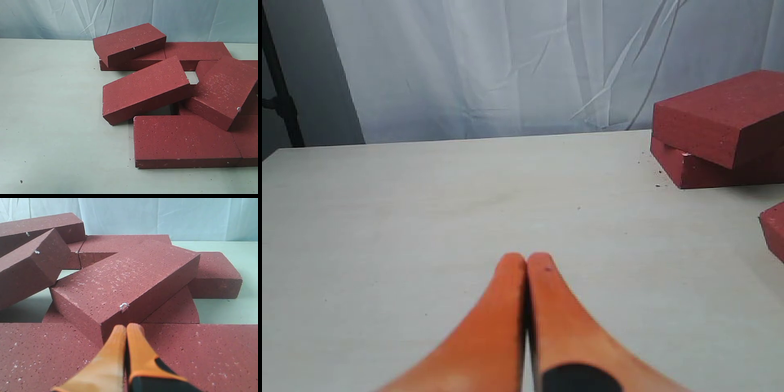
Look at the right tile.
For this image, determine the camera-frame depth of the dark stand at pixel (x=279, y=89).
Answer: 704 mm
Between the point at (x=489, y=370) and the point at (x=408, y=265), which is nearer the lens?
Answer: the point at (x=489, y=370)
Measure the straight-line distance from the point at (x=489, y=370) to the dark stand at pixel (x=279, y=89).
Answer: 785 mm
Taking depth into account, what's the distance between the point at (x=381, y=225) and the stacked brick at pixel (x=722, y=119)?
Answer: 418 mm
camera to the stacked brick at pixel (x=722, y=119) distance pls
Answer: 465 mm
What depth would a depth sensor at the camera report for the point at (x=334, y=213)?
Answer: 514 mm
